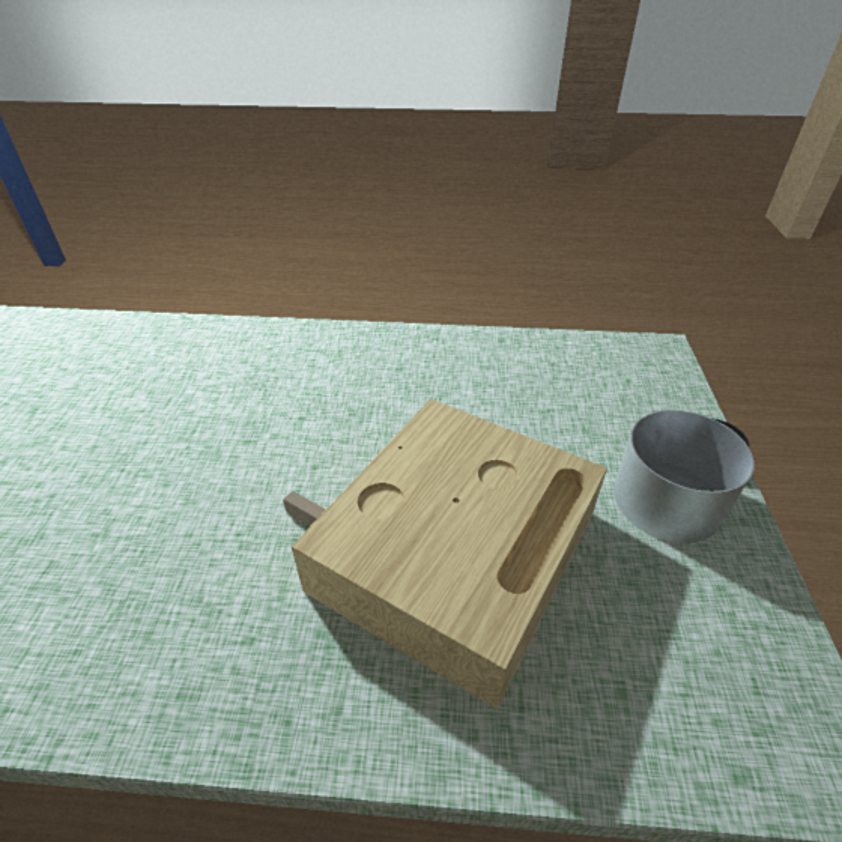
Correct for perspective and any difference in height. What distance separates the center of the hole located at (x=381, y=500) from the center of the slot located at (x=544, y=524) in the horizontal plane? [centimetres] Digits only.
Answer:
14.0
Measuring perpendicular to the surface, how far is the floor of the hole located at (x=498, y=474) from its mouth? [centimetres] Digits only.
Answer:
0.4
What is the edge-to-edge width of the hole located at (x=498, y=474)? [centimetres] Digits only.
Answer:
3.7
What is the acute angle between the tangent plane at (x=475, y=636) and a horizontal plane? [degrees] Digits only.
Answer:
0
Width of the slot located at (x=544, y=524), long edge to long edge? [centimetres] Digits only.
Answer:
2.8
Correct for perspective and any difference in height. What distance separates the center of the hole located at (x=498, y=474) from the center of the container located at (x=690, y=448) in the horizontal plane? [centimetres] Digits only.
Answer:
18.2
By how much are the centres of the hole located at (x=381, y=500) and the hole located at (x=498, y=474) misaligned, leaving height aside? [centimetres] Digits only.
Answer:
10.9
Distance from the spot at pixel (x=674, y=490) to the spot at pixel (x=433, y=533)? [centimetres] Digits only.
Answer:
21.6
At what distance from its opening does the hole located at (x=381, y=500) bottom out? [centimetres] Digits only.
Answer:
0.5
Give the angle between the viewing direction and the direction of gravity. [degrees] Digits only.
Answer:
48
